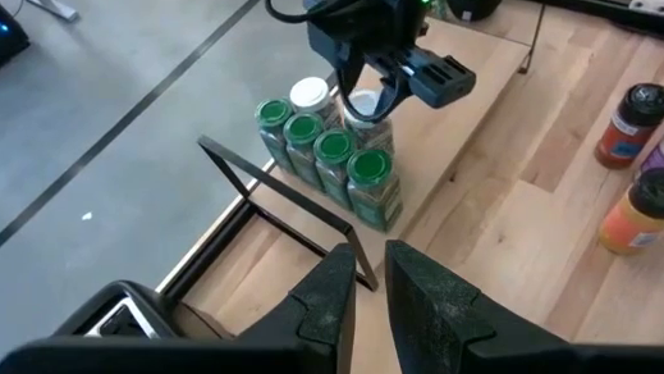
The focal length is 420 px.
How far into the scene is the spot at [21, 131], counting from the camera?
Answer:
2.036 m.
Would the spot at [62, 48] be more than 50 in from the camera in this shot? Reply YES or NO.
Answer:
YES.
